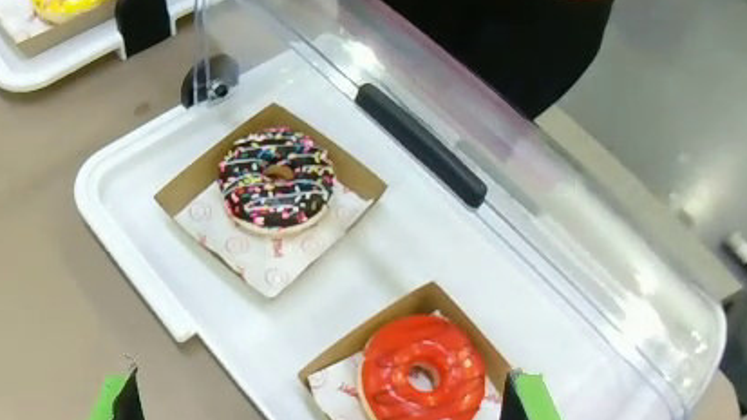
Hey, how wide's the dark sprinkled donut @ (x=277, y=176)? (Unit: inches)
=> 3.6 in
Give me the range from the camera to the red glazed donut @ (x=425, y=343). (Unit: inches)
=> 17.7 in
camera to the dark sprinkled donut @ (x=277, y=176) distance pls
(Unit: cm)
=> 53.1 cm
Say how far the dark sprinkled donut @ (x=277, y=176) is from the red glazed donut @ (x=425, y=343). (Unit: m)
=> 0.180 m
